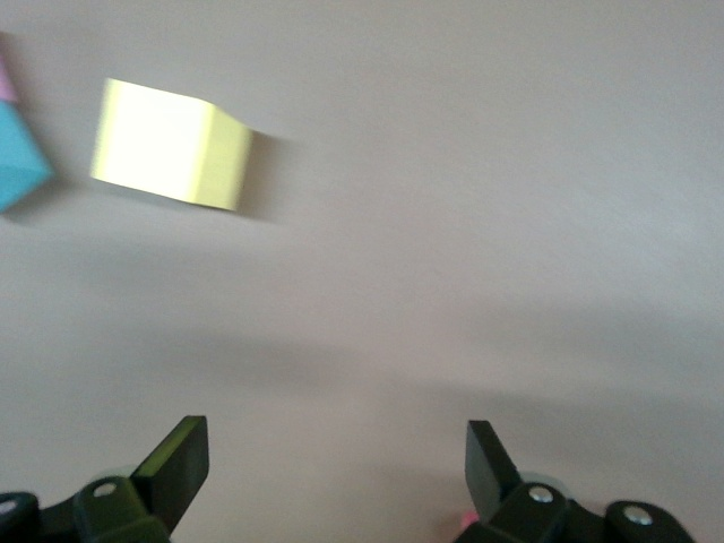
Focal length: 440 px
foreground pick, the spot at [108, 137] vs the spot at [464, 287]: the spot at [108, 137]
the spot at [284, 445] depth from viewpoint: 33.4 centimeters
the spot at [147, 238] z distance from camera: 32.9 centimeters
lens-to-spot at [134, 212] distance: 32.8 centimeters
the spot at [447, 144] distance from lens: 30.3 centimeters
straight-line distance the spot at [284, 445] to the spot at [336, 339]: 9.3 centimeters
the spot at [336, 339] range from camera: 32.3 centimeters
